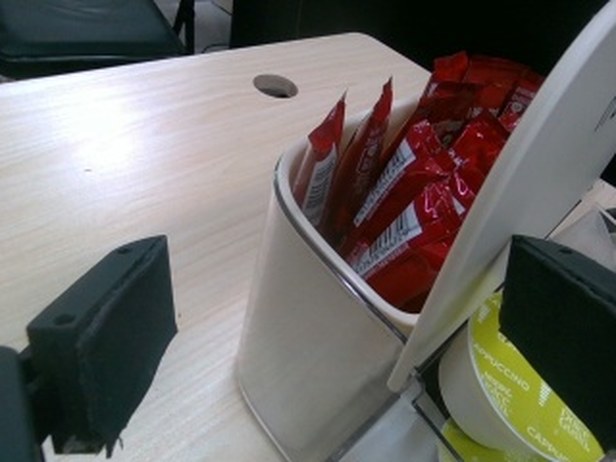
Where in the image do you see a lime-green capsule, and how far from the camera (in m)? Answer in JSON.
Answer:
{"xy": [511, 395], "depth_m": 0.122}

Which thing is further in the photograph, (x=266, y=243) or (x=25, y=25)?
(x=25, y=25)

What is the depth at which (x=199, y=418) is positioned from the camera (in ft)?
0.668

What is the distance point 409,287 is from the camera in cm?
12.1

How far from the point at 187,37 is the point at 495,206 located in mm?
1097

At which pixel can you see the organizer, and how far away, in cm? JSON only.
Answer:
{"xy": [310, 318], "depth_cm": 13.1}

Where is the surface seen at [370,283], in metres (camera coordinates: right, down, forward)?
(0.020, 0.017, 0.132)

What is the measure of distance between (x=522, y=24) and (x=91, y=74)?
80.3cm

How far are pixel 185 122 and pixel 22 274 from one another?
0.615ft

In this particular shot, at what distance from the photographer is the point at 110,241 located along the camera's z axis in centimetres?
26.0

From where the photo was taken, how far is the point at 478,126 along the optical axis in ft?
0.544

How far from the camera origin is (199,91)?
40.2 centimetres

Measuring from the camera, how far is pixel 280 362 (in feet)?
0.533

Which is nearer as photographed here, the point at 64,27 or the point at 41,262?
the point at 41,262

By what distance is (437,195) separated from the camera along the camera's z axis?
0.122 m

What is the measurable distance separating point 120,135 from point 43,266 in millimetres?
135

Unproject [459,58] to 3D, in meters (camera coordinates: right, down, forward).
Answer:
(0.065, -0.074, 0.180)

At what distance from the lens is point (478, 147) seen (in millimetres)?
160

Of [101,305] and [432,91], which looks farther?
[432,91]
